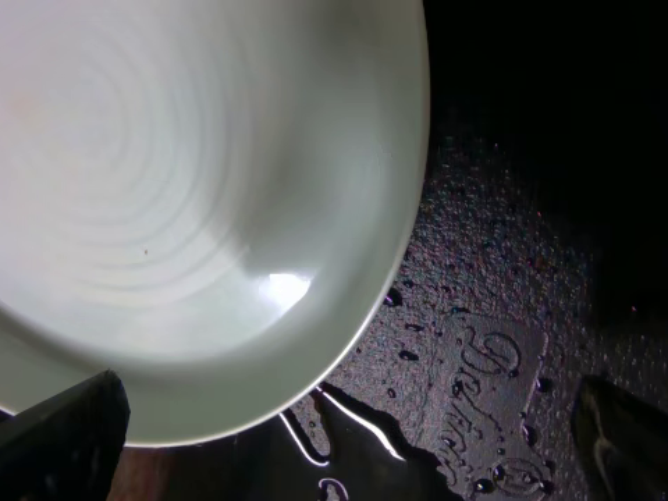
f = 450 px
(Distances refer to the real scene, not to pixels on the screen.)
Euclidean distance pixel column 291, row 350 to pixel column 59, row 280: 0.082 m
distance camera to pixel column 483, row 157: 0.104 m
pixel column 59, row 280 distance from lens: 0.148 m
